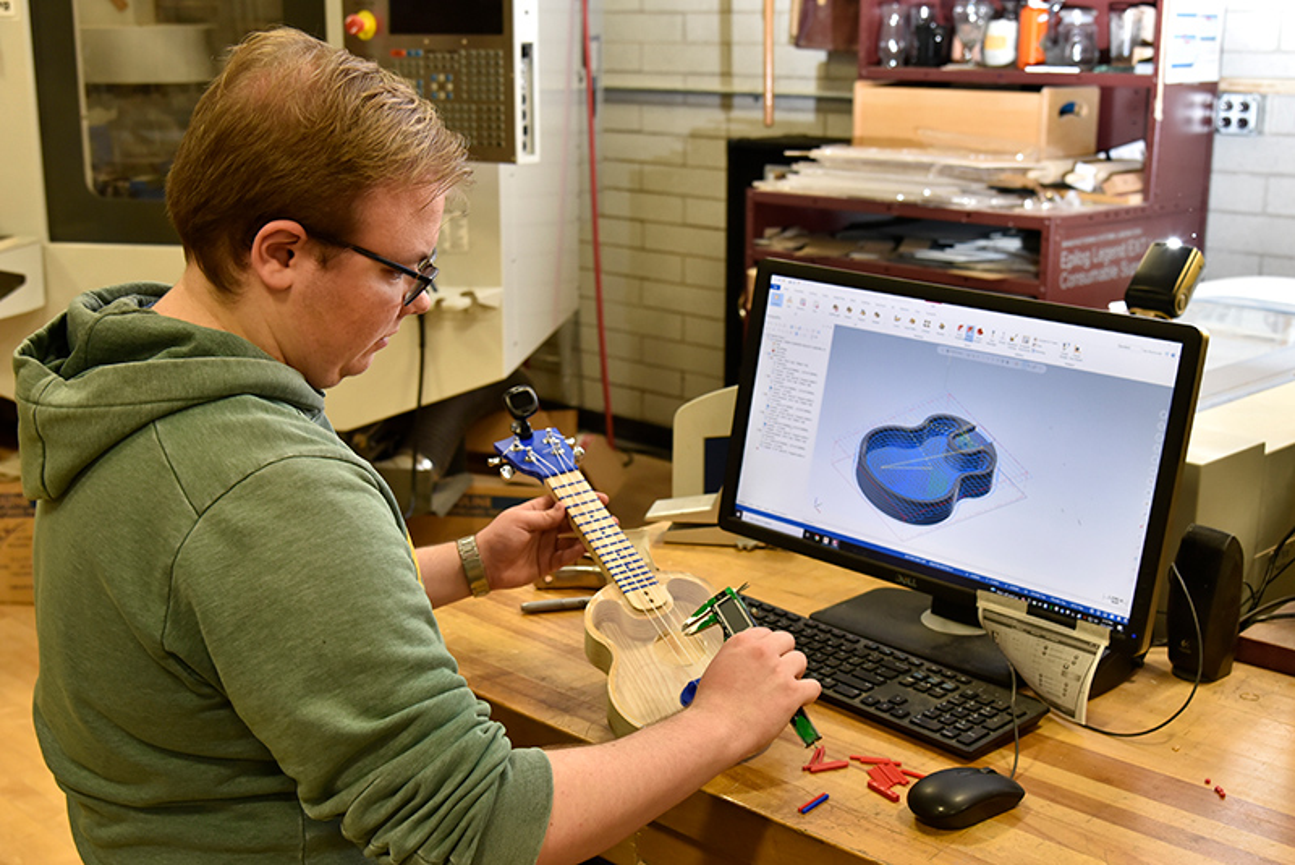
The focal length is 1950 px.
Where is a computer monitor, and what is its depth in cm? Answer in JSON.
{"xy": [962, 454], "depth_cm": 213.5}
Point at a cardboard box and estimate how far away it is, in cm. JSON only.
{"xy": [980, 120], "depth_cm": 359.7}
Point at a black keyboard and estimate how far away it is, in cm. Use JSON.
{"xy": [905, 687], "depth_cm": 208.8}
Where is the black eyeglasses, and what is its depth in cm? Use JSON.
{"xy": [411, 272], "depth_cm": 183.4}
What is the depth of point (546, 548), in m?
2.279
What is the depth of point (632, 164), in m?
4.995
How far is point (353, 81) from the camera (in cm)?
176.7
